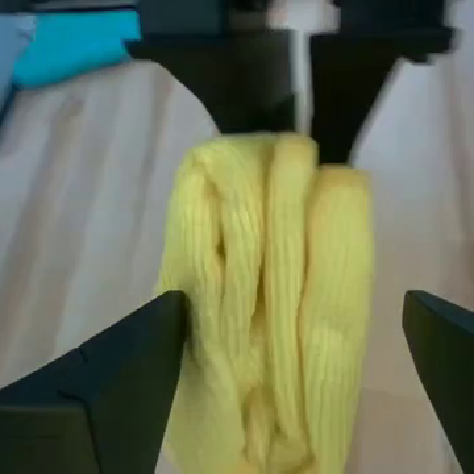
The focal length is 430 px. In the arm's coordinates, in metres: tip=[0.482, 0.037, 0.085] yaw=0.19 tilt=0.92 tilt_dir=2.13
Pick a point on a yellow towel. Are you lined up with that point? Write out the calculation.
Yellow towel: at (269, 256)
Spot straight below the gripper: (306, 307)
Gap right in the image: about -0.002 m
Gap up in the image: about 0.009 m
Image right, in the arm's axes = (cos(yaw), sin(yaw)) = (cos(0.19), sin(0.19)) = (0.982, 0.189)
Image up, in the arm's axes = (-sin(yaw), cos(yaw)) = (-0.189, 0.982)
Move = gap right * image right + gap up * image up = -0.002 * (0.982, 0.189) + 0.009 * (-0.189, 0.982) = (-0.004, 0.008) m
Goal = tip + move = (0.482, 0.037) + (-0.004, 0.008) = (0.478, 0.045) m
Length of the move = sqrt((-0.004)^2 + 0.008^2) = 0.009 m
Lined up (within 0.02 m)? 0.009 < 0.02, so yes
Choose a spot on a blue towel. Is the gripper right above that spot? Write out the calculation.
Blue towel: at (75, 46)
Spot straight below the gripper: (306, 307)
Gap right in the image: about -0.218 m
Gap up in the image: about 0.276 m
Image right, in the arm's axes = (cos(yaw), sin(yaw)) = (cos(0.19), sin(0.19)) = (0.982, 0.189)
Image up, in the arm's axes = (-sin(yaw), cos(yaw)) = (-0.189, 0.982)
Move = gap right * image right + gap up * image up = -0.218 * (0.982, 0.189) + 0.276 * (-0.189, 0.982) = (-0.266, 0.230) m
Goal = tip + move = (0.482, 0.037) + (-0.266, 0.230) = (0.216, 0.267) m
Length of the move = sqrt((-0.266)^2 + 0.230^2) = 0.352 m
Lined up (within 0.02 m)? 0.352 >= 0.02, so no
